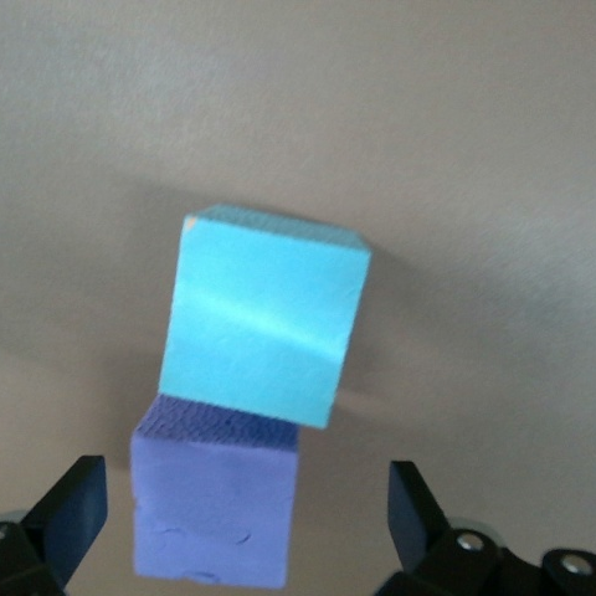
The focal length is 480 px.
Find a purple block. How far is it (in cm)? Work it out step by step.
Pixel: (212, 509)
Endpoints: (132, 483), (293, 500)
Apparent size = sqrt((293 - 132)**2 + (500 - 483)**2) = 162 px
True size ~ 5.9 cm
Depth = focal length * true size / apparent size = 480 * 5.9 / 162 = 17.5 cm
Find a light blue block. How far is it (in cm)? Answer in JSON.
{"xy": [263, 317], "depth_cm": 15.5}
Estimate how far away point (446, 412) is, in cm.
22.4
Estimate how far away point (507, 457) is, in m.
0.23
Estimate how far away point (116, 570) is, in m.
0.26
